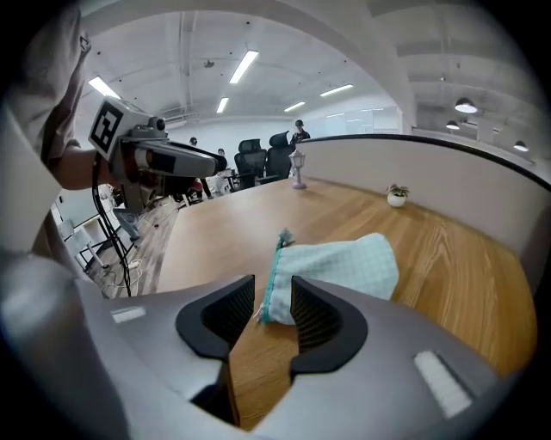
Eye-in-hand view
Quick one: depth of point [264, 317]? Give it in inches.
Approximately 5.6in.
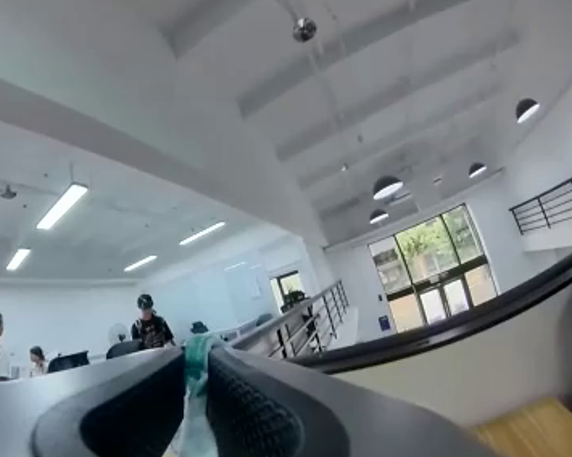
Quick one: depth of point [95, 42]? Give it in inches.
Approximately 37.5in.
